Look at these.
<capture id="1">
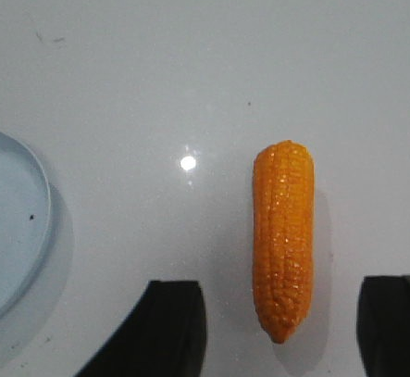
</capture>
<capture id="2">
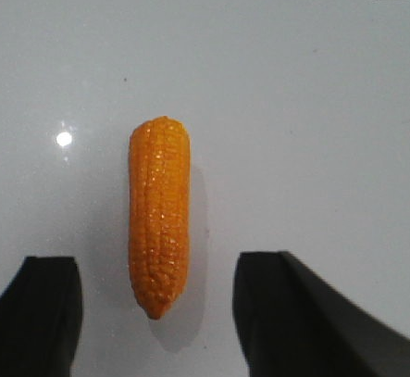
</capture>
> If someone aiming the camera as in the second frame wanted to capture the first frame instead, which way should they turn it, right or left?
left
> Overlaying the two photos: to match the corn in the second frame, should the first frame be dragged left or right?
left
